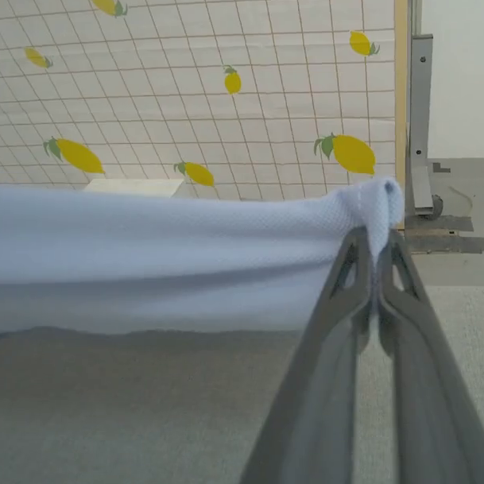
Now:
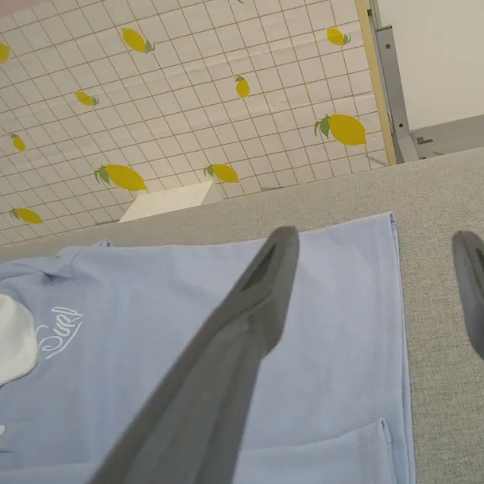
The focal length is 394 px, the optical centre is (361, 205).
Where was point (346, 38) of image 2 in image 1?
[373, 48]
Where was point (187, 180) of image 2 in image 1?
[152, 173]
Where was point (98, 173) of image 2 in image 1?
[48, 145]
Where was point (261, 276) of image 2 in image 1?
on the gripper
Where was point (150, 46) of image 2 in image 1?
[121, 9]
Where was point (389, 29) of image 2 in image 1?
[428, 39]
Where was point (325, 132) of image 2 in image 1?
[326, 152]
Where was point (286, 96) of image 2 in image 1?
[286, 102]
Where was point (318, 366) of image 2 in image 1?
out of view
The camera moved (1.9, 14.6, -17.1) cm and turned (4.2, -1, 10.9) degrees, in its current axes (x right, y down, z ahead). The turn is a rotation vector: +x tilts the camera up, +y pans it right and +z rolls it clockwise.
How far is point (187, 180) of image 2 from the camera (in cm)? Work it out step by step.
Same point in image 1: (152, 173)
Lens distortion: small
Without the rotation = (152, 173) rotated by (-4.2, 1, -10.9) degrees = (161, 241)
Shift in y = 241 − 180 = 61 px
Pixels from centre = 241 − 205 = 36 px
Depth = (focal length × move down − pixels from centre × move ahead) ÷ shift = (394 × 14.6 − 36 × (-17.1)) ÷ 61 = (5752.4 − (-615.6)) ÷ 61 = 6368 ÷ 61 = 104.4 cm
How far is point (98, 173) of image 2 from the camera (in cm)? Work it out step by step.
Same point in image 1: (48, 145)
Lens distortion: too large to triangulate
Estimated depth ≈ 102.2 cm
